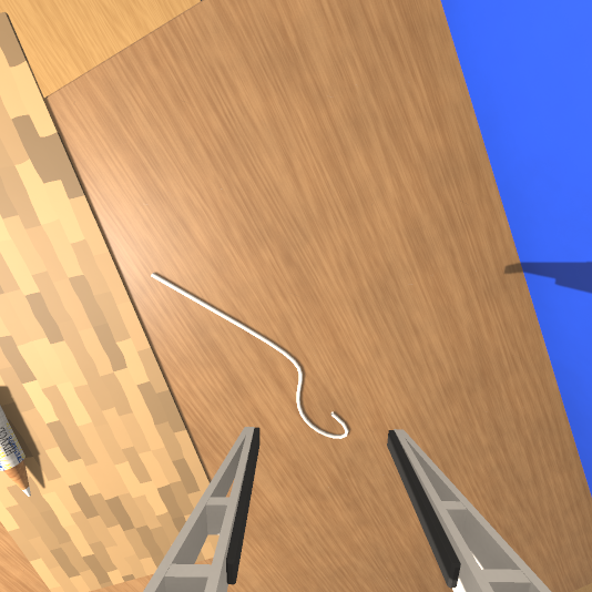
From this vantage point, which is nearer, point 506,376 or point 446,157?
point 446,157

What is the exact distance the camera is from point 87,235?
0.233m

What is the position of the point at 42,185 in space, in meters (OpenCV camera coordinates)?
(-0.198, -0.086, 0.222)

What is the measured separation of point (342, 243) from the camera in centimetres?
25.1

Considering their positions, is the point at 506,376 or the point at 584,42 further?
the point at 506,376

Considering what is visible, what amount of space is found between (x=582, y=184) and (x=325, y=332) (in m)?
0.209

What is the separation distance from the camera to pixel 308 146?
0.759 ft

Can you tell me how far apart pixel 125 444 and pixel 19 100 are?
302 millimetres

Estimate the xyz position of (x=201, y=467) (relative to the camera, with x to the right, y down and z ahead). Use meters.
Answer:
(-0.099, 0.180, 0.294)

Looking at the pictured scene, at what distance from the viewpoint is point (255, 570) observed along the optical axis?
1.106ft

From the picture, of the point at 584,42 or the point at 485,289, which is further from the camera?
the point at 485,289

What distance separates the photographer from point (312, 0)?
209mm

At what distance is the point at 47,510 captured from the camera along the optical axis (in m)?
0.293

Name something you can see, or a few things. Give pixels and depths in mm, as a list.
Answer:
- marker [4, 444]: 256 mm

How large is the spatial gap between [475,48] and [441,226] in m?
0.127

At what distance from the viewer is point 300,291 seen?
259 mm

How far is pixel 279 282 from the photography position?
0.839 feet

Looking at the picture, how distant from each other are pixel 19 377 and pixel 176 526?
0.736 ft
